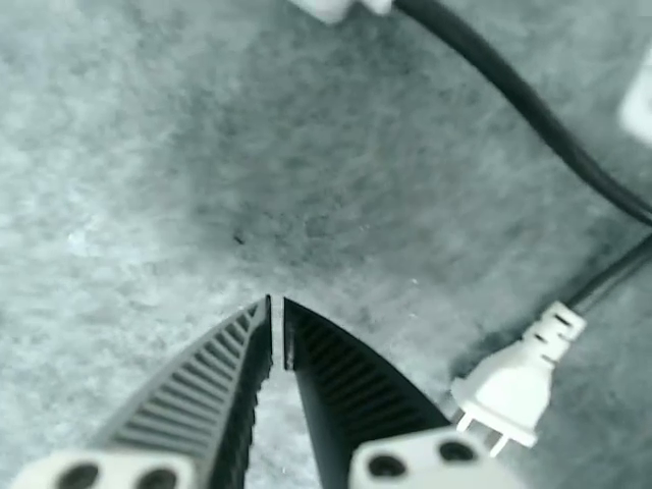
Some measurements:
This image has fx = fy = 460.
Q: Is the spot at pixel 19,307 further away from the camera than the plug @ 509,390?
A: Yes
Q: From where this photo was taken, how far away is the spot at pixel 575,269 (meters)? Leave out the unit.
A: 0.123
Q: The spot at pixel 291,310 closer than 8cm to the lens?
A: No
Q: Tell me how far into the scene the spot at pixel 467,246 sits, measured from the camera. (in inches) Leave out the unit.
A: 4.9
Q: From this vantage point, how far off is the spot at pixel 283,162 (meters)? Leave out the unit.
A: 0.122
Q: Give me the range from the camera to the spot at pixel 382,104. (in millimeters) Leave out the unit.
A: 115
